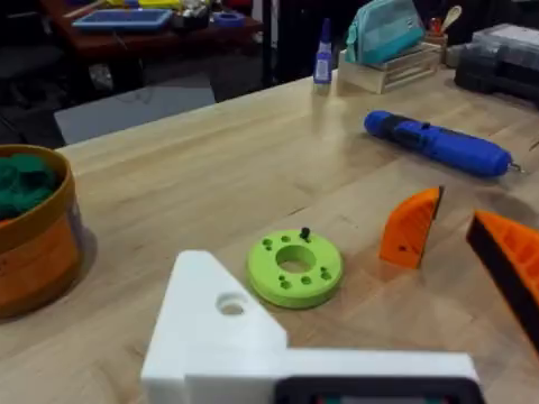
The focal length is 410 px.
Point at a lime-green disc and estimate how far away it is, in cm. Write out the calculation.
Pixel: (292, 290)
Opposite edges: (248, 269), (341, 269)
Apparent size = 341 − 248 = 93 px
Physical size ≈ 8.5 cm
Distance from the camera = focal length × physical size ÷ apparent size = 410 × 8.5 ÷ 93 = 37.5 cm
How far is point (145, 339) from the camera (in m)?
0.33
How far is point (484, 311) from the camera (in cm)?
36.5
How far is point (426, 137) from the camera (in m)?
0.56
